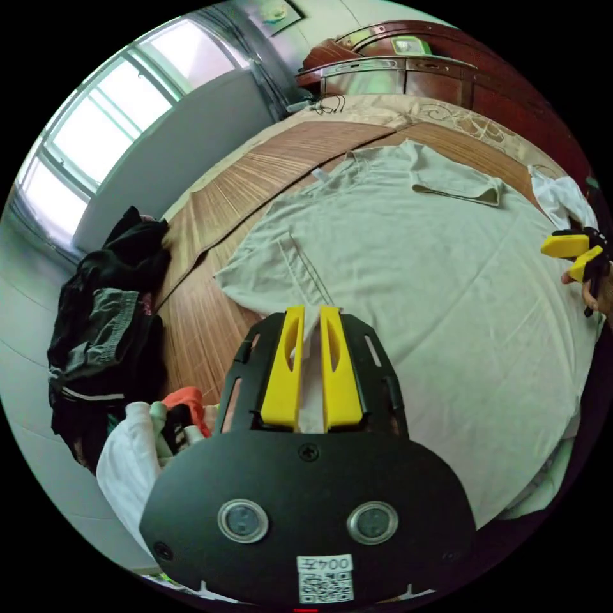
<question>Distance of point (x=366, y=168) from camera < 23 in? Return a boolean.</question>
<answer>True</answer>
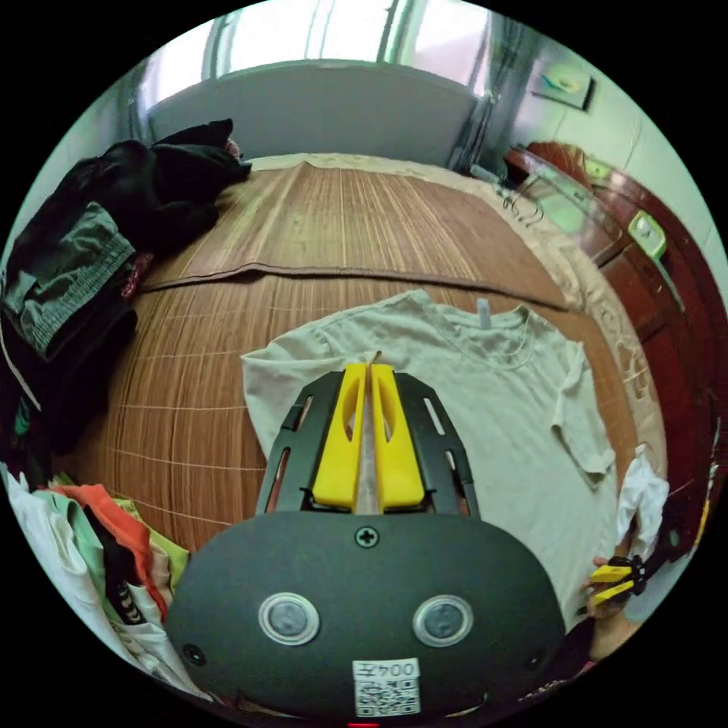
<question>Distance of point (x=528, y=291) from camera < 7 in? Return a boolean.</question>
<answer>False</answer>
